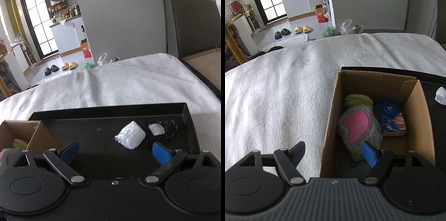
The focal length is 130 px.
What's the camera's distance to the white soft packet at (130, 135)? Roughly is fine.
Answer:
Around 208 mm
What's the camera's distance to the black tray at (108, 109)? Roughly is fine.
Answer:
Around 274 mm
What's the camera's distance to the dark panel at (196, 25)? Roughly is fine.
Answer:
Around 401 mm
What's the camera's distance to the spot at pixel (88, 73)? Roughly is fine.
Answer:
Around 483 mm
What's the camera's distance to the spot at pixel (85, 100)? Roughly is fine.
Answer:
Around 366 mm
What's the camera's distance to the spot at pixel (94, 103)? Roughly is fine.
Answer:
Around 345 mm
Which is farther from the spot the photo was taken from, the spot at pixel (53, 176) or the spot at pixel (139, 48)?
Answer:
The spot at pixel (139, 48)
